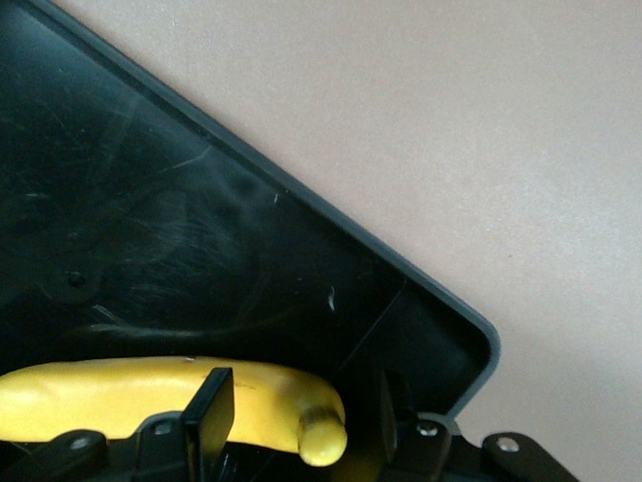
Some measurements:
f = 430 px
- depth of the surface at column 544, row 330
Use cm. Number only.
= 24
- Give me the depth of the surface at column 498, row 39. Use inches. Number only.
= 8
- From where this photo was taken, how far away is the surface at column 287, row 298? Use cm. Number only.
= 23
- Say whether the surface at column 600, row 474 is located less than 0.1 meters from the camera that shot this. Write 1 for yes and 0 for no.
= 0
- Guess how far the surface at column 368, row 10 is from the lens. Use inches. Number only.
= 8
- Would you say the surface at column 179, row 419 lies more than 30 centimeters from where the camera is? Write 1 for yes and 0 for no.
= 0
